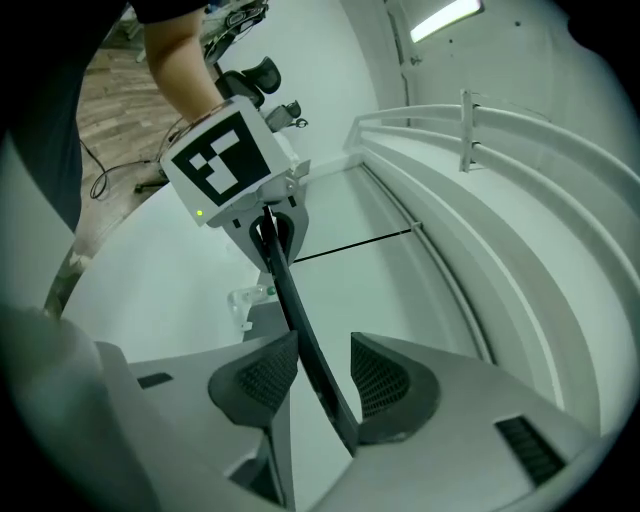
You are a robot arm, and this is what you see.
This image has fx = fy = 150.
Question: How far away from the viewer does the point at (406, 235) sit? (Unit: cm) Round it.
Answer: 99 centimetres

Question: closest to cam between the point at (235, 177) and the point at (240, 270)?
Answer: The point at (235, 177)

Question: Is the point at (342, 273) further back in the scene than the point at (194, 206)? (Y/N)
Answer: Y

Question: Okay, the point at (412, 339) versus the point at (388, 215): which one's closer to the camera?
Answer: The point at (412, 339)

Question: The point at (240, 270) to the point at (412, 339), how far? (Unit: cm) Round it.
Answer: 88 centimetres

